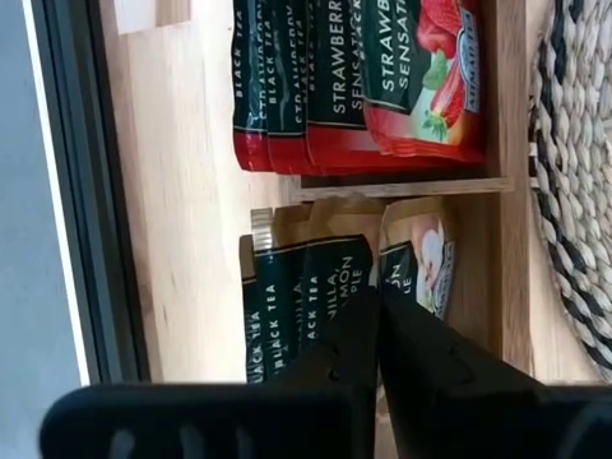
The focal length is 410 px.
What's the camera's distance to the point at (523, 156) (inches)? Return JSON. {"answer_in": 4.7}
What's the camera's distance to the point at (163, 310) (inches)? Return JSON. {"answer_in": 8.4}
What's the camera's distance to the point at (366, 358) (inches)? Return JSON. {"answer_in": 2.6}
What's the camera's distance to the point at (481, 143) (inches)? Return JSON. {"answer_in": 4.9}
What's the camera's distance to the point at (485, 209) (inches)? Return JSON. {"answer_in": 5.1}
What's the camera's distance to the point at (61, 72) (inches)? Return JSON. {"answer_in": 8.0}
